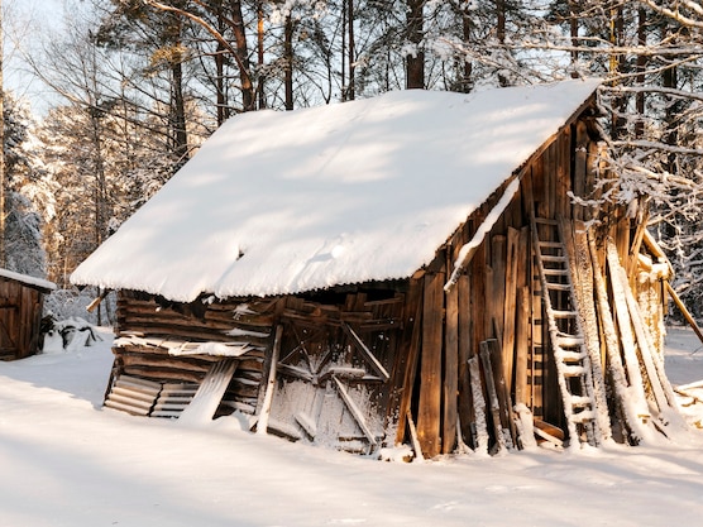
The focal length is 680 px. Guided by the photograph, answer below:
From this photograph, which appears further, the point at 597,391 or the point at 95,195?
the point at 95,195

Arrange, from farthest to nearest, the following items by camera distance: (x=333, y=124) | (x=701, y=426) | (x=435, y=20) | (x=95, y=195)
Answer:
(x=95, y=195) → (x=435, y=20) → (x=333, y=124) → (x=701, y=426)

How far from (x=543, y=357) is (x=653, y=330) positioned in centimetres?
339

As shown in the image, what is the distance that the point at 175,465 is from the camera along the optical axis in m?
7.65

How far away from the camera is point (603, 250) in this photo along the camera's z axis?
409 inches

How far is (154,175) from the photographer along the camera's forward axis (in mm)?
19929

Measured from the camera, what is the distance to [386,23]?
62.4 ft

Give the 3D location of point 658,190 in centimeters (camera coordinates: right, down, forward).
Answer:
(417, -100, 938)

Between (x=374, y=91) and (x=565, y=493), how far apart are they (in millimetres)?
17347

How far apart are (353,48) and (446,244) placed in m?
14.6

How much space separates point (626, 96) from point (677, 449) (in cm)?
774

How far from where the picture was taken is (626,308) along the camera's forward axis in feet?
33.1

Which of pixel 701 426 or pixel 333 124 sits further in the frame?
pixel 333 124

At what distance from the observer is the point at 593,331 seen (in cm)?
950

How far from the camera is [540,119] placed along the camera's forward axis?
960 centimetres

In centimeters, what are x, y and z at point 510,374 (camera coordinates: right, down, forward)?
(211, 148, 913)

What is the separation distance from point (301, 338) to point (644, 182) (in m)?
5.20

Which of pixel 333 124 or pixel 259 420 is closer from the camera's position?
pixel 259 420

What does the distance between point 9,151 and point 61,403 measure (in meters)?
21.6

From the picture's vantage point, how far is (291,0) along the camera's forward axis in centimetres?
1751

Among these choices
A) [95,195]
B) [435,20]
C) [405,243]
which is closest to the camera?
[405,243]

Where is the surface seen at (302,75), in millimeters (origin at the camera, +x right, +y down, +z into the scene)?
(-1477, -5711, 20658)

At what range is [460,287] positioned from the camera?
348 inches
